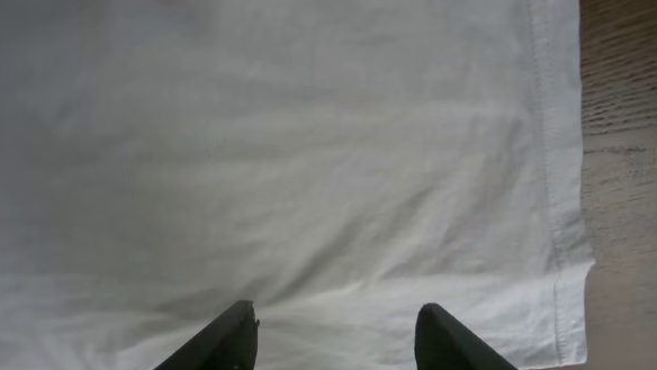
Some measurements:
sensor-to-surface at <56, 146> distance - 23.3 cm
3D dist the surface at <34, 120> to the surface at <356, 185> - 20.0 cm
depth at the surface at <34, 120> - 22.4 cm
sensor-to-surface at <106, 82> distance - 20.4 cm
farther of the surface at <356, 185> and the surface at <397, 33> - the surface at <356, 185>
